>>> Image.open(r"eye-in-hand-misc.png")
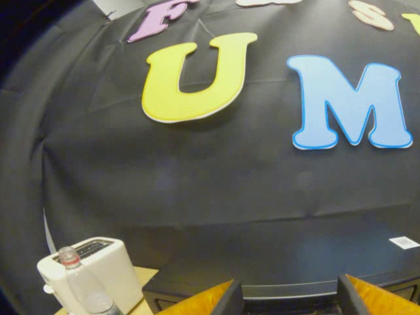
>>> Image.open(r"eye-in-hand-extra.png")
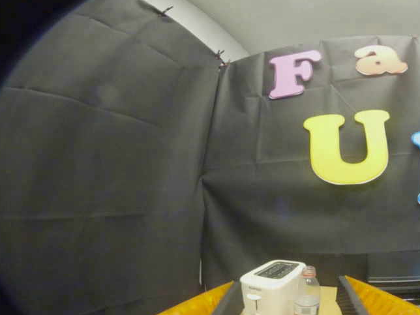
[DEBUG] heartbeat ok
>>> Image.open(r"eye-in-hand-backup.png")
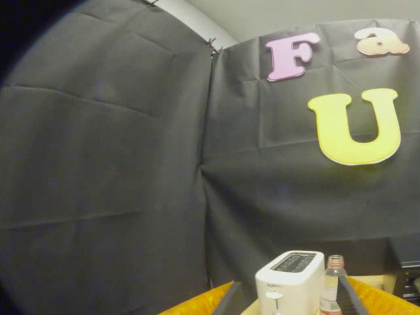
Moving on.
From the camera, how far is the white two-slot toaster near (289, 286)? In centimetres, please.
Roughly 33.0 centimeters from the viewpoint.
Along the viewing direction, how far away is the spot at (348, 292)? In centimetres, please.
About 8.0 centimeters.
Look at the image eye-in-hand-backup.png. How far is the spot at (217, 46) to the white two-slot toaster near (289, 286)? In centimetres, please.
Approximately 168.8 centimeters.
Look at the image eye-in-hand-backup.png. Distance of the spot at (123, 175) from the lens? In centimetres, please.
Roughly 67.3 centimeters.
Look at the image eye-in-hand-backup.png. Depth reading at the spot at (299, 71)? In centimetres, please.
About 86.6 centimeters.
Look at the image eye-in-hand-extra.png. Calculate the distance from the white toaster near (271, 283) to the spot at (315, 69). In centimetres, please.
They're about 111.6 centimeters apart.
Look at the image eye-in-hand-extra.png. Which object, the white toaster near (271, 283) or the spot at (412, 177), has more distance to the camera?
The spot at (412, 177).
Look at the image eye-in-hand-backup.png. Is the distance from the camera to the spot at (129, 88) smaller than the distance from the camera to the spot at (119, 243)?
no
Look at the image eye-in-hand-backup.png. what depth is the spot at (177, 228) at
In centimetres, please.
Estimated at 75.3 centimeters.
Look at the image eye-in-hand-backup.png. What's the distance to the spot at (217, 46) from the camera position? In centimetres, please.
Somewhere near 142.4 centimeters.
